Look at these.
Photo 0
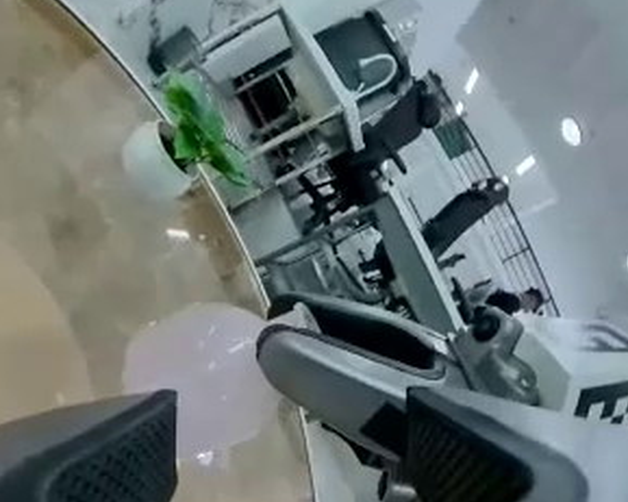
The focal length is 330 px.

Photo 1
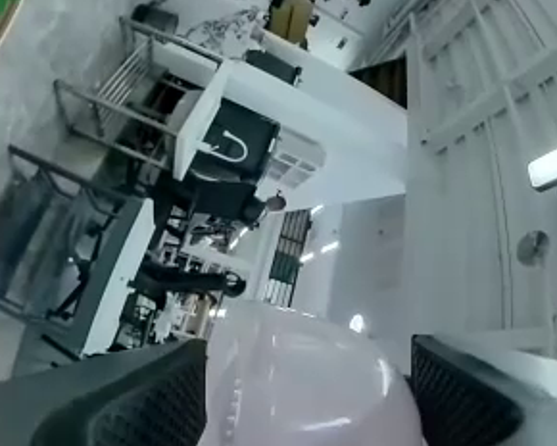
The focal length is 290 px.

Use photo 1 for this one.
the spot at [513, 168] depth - 1.79 m
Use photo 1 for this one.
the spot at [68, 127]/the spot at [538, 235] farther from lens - The spot at [68, 127]
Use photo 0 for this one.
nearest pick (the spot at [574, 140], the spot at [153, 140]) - The spot at [153, 140]
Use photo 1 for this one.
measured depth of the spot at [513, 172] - 1.78 m
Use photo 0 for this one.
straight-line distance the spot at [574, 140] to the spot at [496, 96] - 1.81 m
